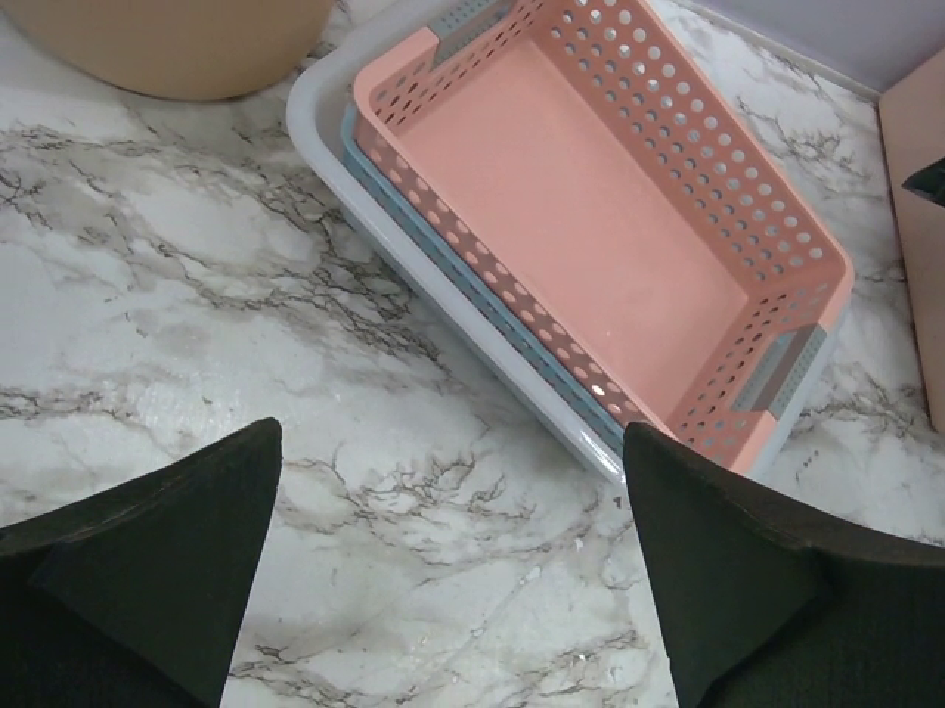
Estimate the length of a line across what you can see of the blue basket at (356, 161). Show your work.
Physical span ≈ 22.1 cm
Opposite edges: (342, 128), (605, 443)
Span in the image = √((605 - 342)² + (443 - 128)²) = 410 px
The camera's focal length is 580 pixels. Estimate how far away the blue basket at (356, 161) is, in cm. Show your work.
Distance from the camera = focal length × physical span / span in the image = 580 × 22.1 / 410 = 31.3 cm
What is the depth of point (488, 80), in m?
0.41
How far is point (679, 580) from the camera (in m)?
0.11
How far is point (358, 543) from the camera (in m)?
0.36
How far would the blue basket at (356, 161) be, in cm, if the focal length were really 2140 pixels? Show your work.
Distance from the camera = focal length × physical span / span in the image = 2140 × 22.1 / 410 = 115.4 cm
